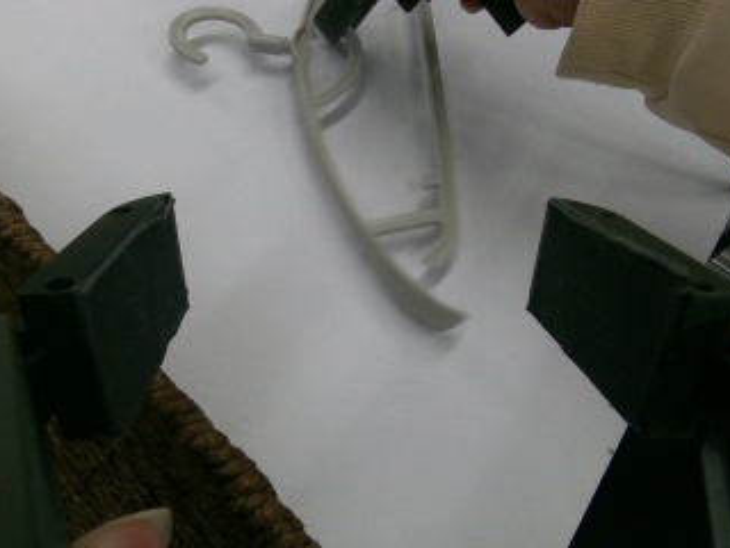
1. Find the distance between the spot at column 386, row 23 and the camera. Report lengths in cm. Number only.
42.1
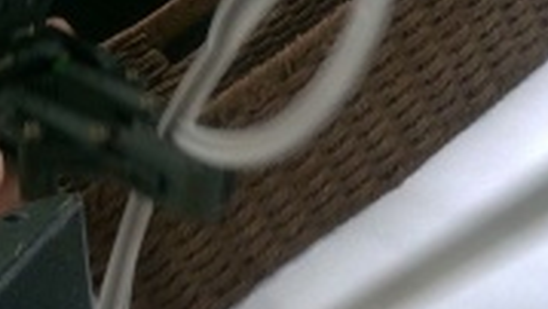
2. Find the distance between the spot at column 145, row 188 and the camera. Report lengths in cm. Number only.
24.0
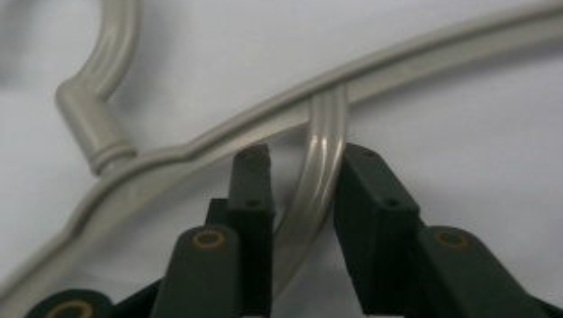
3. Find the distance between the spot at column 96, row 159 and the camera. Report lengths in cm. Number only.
9.2
